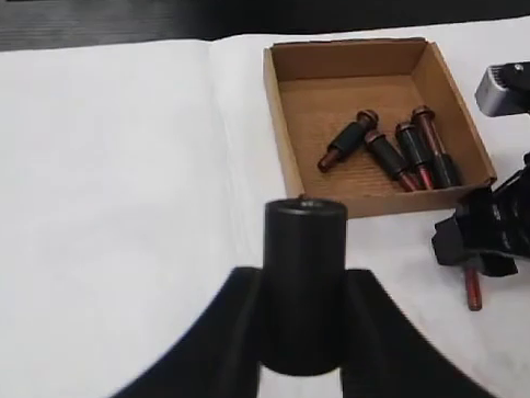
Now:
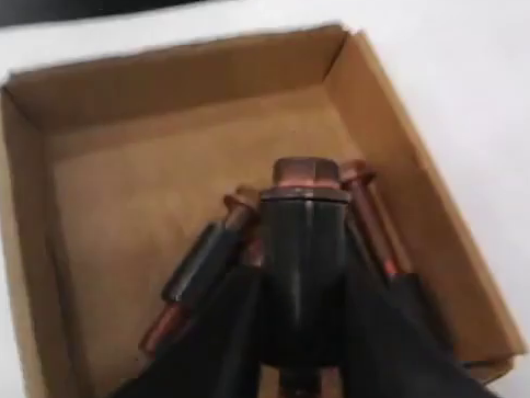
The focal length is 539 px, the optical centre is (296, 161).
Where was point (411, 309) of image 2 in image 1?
[448, 166]
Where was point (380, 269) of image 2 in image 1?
[431, 151]
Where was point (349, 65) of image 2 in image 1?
[426, 58]
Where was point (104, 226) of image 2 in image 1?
[301, 120]
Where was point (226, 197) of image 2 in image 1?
[359, 113]
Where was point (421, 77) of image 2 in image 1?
[467, 77]
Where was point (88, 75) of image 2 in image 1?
[302, 51]
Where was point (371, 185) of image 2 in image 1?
[432, 121]
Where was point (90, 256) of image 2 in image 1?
[295, 130]
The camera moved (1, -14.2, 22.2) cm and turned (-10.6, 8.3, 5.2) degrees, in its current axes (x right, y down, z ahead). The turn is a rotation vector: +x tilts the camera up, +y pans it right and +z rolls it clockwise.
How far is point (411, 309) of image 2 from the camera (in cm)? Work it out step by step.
Same point in image 1: (448, 166)
Lens distortion: small
With the camera's turn undone = (448, 166) rotated by (10.6, -8.3, -5.2) degrees = (364, 56)
Shift in y = 56 - 309 = -253 px
Pixels from centre = 56 - 161 = -105 px
Depth = (focal length * move down - pixels from centre * move ahead) / shift = (539 * (-14.2) - (-105) * 22.2) / (-253) = (-7653.8 - (-2331)) / (-253) = -5322.8 / (-253) = 21.0 cm
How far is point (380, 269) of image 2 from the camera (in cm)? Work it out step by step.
Same point in image 1: (431, 151)
Lens distortion: small
With the camera's turn undone = (431, 151) rotated by (10.6, -8.3, -5.2) degrees = (346, 42)
Shift in y = 42 - 269 = -227 px
Pixels from centre = 42 - 161 = -119 px
Depth = (focal length * move down - pixels from centre * move ahead) / shift = (539 * (-14.2) - (-119) * 22.2) / (-227) = (-7653.8 - (-2641.8)) / (-227) = -5012 / (-227) = 22.1 cm
